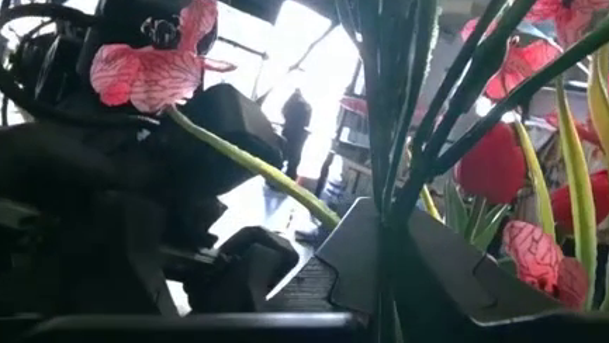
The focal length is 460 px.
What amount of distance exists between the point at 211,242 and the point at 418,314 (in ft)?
0.673

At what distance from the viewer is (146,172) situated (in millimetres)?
238

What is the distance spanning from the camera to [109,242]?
0.192 metres

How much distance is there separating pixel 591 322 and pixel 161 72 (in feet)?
0.797

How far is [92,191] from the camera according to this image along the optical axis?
201 mm

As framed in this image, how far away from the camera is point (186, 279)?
261mm

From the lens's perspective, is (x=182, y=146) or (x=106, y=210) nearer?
(x=106, y=210)

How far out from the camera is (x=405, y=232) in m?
0.085

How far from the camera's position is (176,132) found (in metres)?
0.248

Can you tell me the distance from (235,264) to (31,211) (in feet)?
0.358

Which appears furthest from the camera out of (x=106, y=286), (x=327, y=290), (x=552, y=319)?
(x=106, y=286)

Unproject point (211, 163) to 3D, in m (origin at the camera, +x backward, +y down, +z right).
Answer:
(-0.246, -0.005, -0.048)

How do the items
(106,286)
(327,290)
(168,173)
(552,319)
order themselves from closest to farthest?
(552,319) < (327,290) < (106,286) < (168,173)

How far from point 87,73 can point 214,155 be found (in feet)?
0.292

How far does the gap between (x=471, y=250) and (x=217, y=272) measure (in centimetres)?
21.0

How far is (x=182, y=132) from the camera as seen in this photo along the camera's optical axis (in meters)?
0.247

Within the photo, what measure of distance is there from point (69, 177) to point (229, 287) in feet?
0.341

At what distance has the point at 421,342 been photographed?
7.6 cm

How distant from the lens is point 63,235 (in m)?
0.197

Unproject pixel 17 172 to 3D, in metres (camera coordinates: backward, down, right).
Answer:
(-0.188, 0.000, -0.112)

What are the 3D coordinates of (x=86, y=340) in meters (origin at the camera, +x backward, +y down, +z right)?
(-0.036, 0.013, -0.016)

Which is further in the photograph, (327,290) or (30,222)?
(30,222)

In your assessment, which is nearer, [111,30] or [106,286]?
[106,286]
